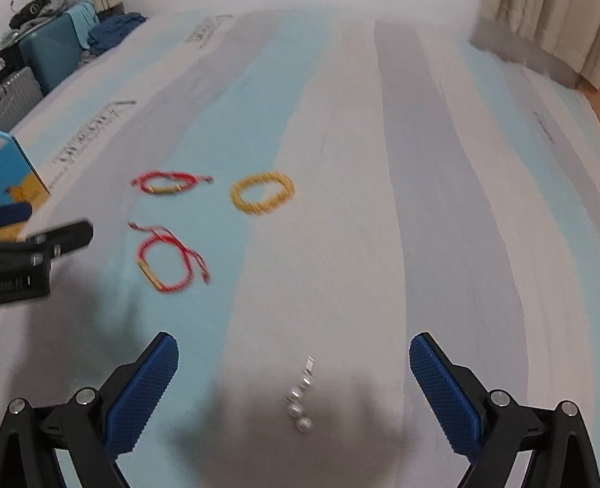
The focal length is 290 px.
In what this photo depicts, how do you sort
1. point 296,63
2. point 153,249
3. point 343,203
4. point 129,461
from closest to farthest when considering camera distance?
point 129,461 → point 153,249 → point 343,203 → point 296,63

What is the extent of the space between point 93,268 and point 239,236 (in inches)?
6.50

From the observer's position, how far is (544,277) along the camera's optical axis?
0.265 metres

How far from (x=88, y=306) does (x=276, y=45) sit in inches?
28.42

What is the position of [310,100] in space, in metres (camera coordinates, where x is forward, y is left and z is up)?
(0.453, -0.019, 0.247)

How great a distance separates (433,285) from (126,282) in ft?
0.975

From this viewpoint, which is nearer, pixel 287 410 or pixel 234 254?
pixel 287 410

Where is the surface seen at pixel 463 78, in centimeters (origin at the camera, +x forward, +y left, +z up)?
(58.5, -43.7, 44.7)

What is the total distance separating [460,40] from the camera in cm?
73.9

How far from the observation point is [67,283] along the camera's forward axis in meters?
0.233

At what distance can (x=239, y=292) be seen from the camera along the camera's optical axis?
243 mm

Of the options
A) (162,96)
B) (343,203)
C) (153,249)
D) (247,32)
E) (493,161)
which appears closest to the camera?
(153,249)

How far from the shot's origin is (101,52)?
0.722m

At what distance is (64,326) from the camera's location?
20.8cm

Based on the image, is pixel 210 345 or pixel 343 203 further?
pixel 343 203

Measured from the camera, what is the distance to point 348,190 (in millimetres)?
322

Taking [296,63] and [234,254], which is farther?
[296,63]

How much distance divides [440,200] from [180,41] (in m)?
0.860

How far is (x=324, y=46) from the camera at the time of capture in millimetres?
622

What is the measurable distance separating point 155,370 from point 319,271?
0.187 meters

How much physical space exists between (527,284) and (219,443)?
0.357 m

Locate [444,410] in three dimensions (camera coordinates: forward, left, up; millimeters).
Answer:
(75, -48, -55)

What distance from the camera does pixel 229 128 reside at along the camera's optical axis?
392mm
